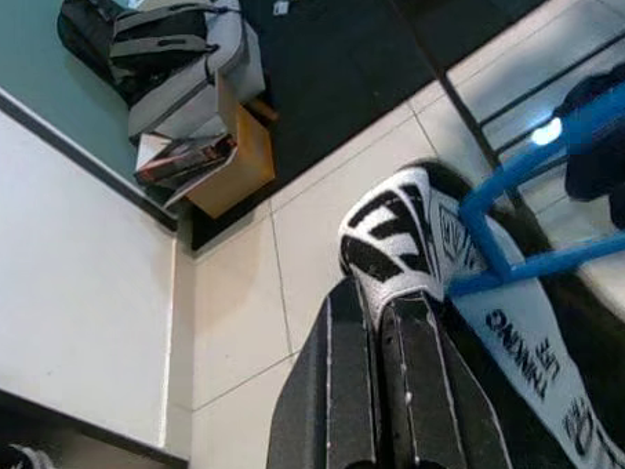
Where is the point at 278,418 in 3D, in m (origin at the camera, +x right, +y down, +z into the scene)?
(-0.005, 0.025, 0.078)

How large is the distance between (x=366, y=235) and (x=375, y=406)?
0.036m

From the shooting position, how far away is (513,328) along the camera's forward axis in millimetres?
137

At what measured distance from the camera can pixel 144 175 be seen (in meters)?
1.526

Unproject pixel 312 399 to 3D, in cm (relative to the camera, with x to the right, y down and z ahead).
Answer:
(0.0, 2.1, 7.3)

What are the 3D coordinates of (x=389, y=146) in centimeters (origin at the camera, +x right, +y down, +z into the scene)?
(20.0, -22.7, 143.3)

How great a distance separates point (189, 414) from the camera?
131.8 cm

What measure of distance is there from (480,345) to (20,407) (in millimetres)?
1082

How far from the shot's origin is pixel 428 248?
0.338 feet

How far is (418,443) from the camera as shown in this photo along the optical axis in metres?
0.067

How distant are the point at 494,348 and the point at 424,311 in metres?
0.054

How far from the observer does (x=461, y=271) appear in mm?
127

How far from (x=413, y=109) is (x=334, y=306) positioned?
4.707ft

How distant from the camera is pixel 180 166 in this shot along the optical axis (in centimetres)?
150.3

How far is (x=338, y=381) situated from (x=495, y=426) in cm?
2.1

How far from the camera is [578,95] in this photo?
100.1 cm

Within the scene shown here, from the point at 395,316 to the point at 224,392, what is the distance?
1.288m

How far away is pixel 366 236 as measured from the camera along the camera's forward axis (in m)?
0.102
